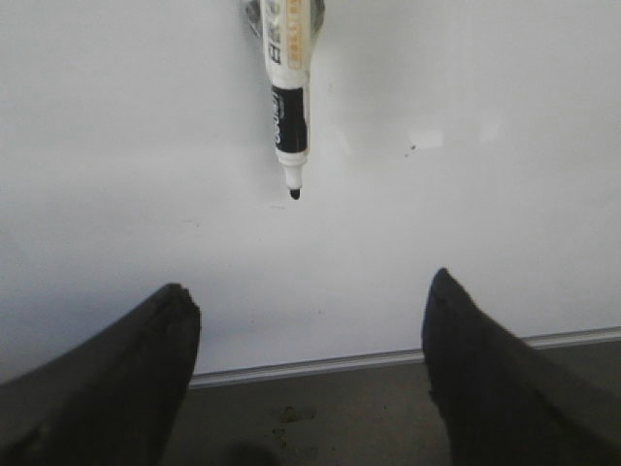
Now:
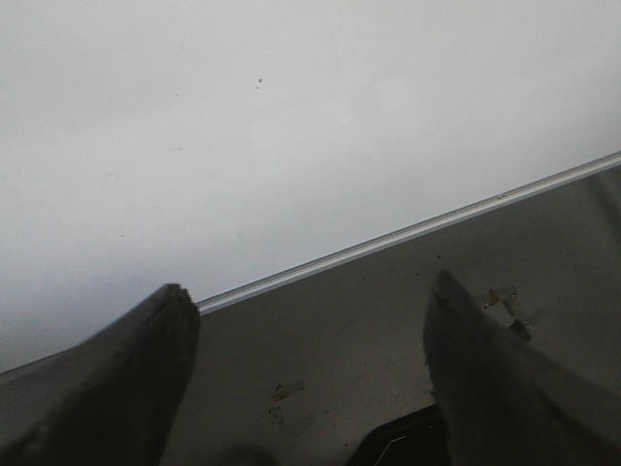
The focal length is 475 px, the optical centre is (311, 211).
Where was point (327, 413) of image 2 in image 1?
[333, 449]
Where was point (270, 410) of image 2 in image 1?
[274, 430]
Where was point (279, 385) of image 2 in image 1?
[289, 407]
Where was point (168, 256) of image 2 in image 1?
[230, 315]
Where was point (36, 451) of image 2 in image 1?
on the gripper
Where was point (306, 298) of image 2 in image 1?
hidden
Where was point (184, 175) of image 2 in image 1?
[280, 235]
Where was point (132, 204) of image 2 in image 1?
[208, 256]
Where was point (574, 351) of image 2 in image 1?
out of view
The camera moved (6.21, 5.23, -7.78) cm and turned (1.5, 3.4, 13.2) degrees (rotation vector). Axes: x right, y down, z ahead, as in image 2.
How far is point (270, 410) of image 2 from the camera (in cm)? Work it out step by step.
In image 1: (274, 430)
Lens distortion: small
Without the rotation = (274, 430) rotated by (-1.5, -3.4, -13.2) degrees = (298, 452)
Shift in y = 452 - 410 = 42 px
Pixels from centre = 452 - 211 = 241 px
Depth = (focal length * move down - pixels from centre * move ahead) / shift = (475 * 5.23 - 241 * (-7.78)) / 42 = (2484.25 - (-1874.98)) / 42 = 4359.23 / 42 = 103.8 cm
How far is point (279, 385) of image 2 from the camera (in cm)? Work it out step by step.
In image 1: (289, 407)
Lens distortion: small
Without the rotation = (289, 407) rotated by (-1.5, -3.4, -13.2) degrees = (308, 425)
Shift in y = 425 - 385 = 40 px
Pixels from centre = 425 - 211 = 214 px
Depth = (focal length * move down - pixels from centre * move ahead) / shift = (475 * 5.23 - 214 * (-7.78)) / 40 = (2484.25 - (-1664.92)) / 40 = 4149.17 / 40 = 103.7 cm
